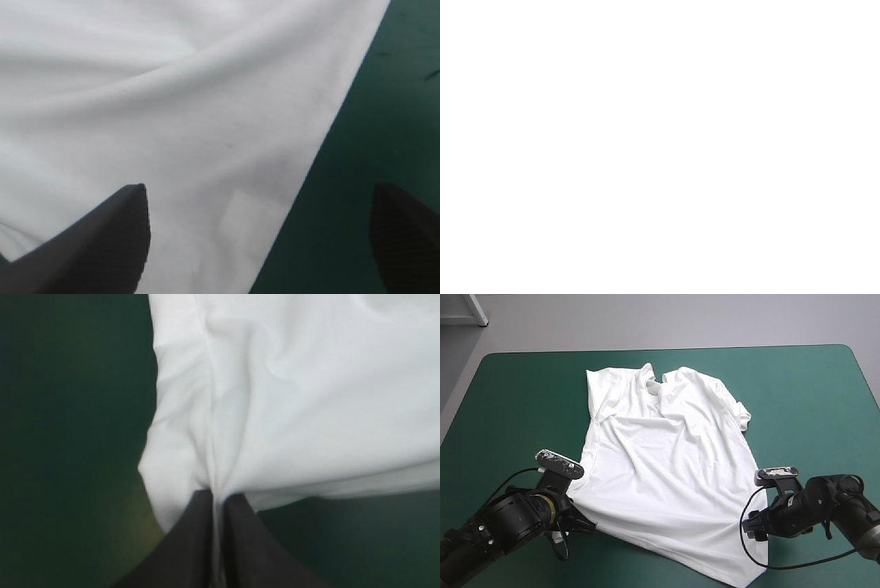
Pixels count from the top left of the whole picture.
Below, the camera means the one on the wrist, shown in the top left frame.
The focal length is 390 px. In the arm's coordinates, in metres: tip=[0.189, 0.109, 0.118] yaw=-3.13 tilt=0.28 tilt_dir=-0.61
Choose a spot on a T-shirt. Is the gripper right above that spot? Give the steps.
T-shirt: pixel (158, 56)
Where the gripper would land: (278, 169)
Error right in the picture: about -0.049 m
Error up in the picture: about 0.044 m
Picture right, in the arm's axes = (cos(yaw), sin(yaw)) = (cos(-3.13), sin(-3.13)) = (-1.000, -0.012)
Picture up, in the arm's axes = (-sin(yaw), cos(yaw)) = (0.012, -1.000)
Move = error right * picture right + error up * picture up = -0.049 * (-1.000, -0.012) + 0.044 * (0.012, -1.000) = (0.050, -0.043) m
New position = tip + move = (0.189, 0.109) + (0.050, -0.043) = (0.239, 0.066) m
Length of the move = sqrt(0.050^2 + (-0.043)^2) = 0.066 m
Lined up (within 0.02 m)? 0.066 >= 0.02, so no
